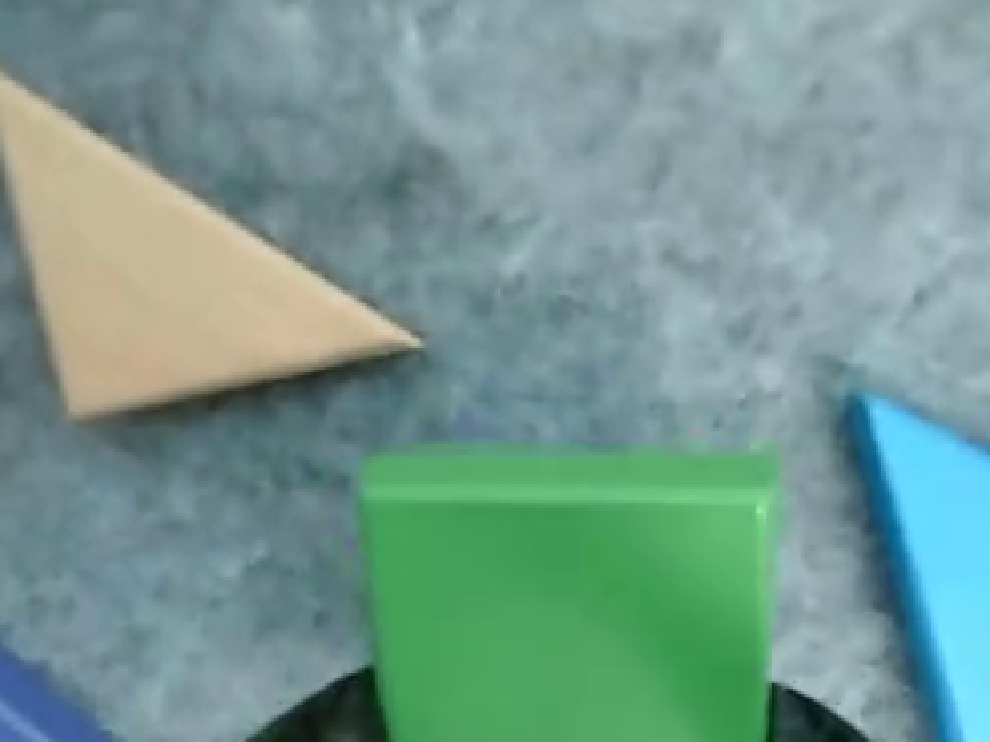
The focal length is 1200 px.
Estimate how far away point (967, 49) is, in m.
0.120
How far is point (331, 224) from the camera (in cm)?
12.2
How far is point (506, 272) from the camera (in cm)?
12.3
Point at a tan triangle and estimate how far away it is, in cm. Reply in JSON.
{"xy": [166, 304], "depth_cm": 11.3}
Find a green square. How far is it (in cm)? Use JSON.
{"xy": [568, 599], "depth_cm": 10.3}
